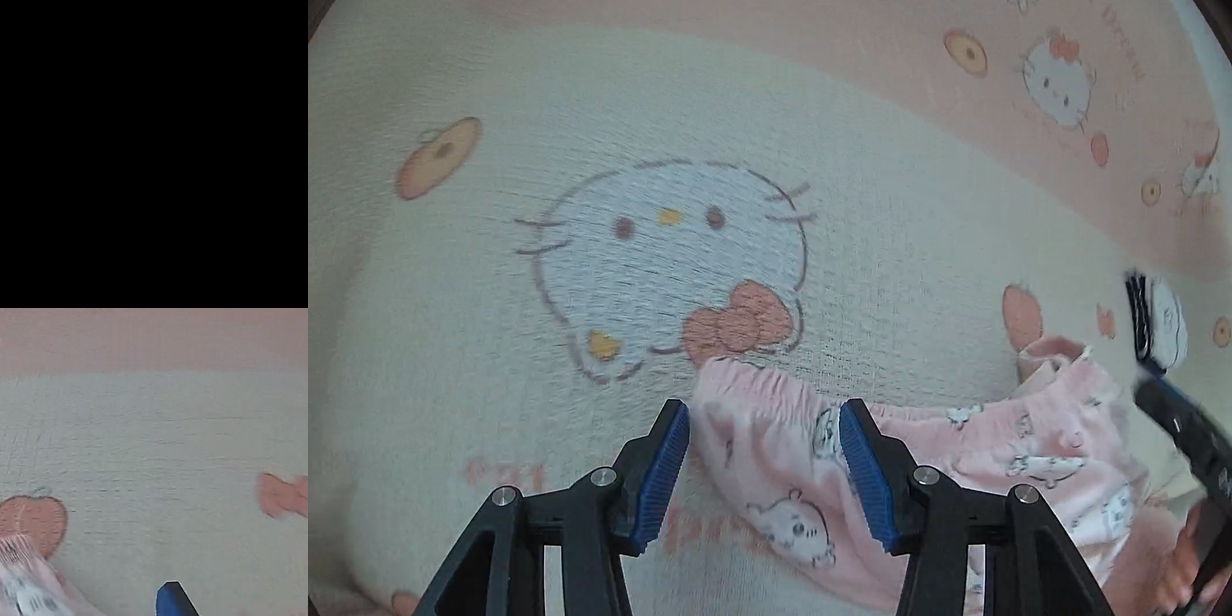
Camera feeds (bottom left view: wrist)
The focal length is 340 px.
please estimate depth for the spot at pixel [277, 525]
(Unit: cm) Reply in plain English.
=> From the viewpoint of this photo, the spot at pixel [277, 525] is 24.5 centimeters away.
the camera and the spot at pixel [12, 417] less than 10 centimeters apart? Return a boolean.
=> false
What's the camera's distance to the spot at pixel [35, 394]? (Unit: cm) Reply in plain English.
=> The distance between the lens and the spot at pixel [35, 394] is 30.1 centimeters.
I'm trying to figure out how much farther back the spot at pixel [60, 385] is than the spot at pixel [266, 615]. Any idea? (Unit: cm) Reply in plain English.
=> The spot at pixel [60, 385] is more remote from the camera than the spot at pixel [266, 615] by 10.2 centimeters.
